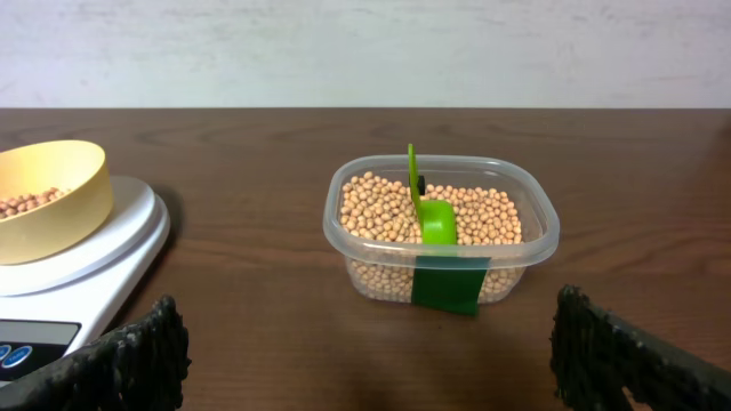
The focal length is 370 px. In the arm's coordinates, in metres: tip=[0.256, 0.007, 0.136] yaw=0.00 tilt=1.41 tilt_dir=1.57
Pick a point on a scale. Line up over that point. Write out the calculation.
Scale: pixel (64, 291)
Going straight down, the gripper lands: below the picture
Offset right in the picture ≈ -0.219 m
Offset up in the picture ≈ 0.123 m
Picture right, in the arm's axes = (cos(yaw), sin(yaw)) = (cos(0.00), sin(0.00)) = (1.000, 0.000)
Picture up, in the arm's axes = (-sin(yaw), cos(yaw)) = (0.000, 1.000)
Move = offset right × picture right + offset up × picture up = -0.219 × (1.000, 0.000) + 0.123 × (0.000, 1.000) = (-0.219, 0.123) m
New position = tip + move = (0.256, 0.007) + (-0.219, 0.123) = (0.037, 0.130) m
Length of the move = √((-0.219)² + 0.123²) = 0.251 m
Lined up to begin with (within 0.02 m)? 0.251 ≥ 0.02, so no
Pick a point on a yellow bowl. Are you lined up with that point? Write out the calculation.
Yellow bowl: pixel (62, 164)
Going straight down, the gripper lands: below the picture
Offset right in the picture ≈ -0.266 m
Offset up in the picture ≈ 0.225 m
Picture right, in the arm's axes = (cos(yaw), sin(yaw)) = (cos(0.00), sin(0.00)) = (1.000, 0.000)
Picture up, in the arm's axes = (-sin(yaw), cos(yaw)) = (0.000, 1.000)
Move = offset right × picture right + offset up × picture up = -0.266 × (1.000, 0.000) + 0.225 × (0.000, 1.000) = (-0.266, 0.225) m
New position = tip + move = (0.256, 0.007) + (-0.266, 0.225) = (-0.010, 0.232) m
Length of the move = √((-0.266)² + 0.225²) = 0.348 m
Lined up (within 0.02 m)? 0.348 ≥ 0.02, so no
